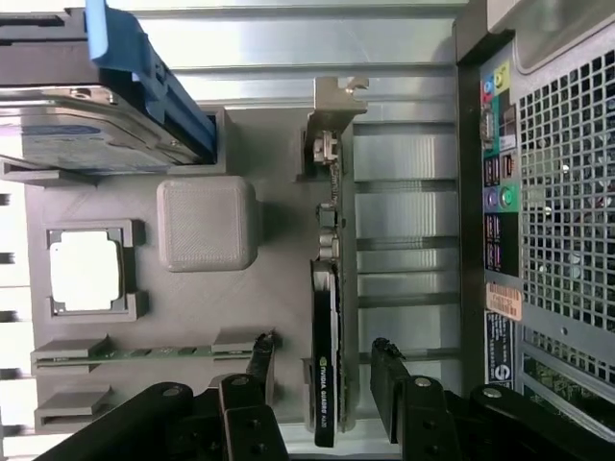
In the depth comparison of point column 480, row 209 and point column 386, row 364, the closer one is point column 386, row 364.
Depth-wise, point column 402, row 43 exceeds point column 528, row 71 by 6.4 centimetres.
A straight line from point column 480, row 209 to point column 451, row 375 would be 11.8 centimetres long.
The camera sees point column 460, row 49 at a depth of 24.1 centimetres.
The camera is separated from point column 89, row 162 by 20.1 centimetres.
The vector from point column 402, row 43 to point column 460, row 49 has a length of 4.0 centimetres.
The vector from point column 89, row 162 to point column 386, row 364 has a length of 18.1 centimetres.
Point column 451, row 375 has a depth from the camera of 26.6 centimetres.
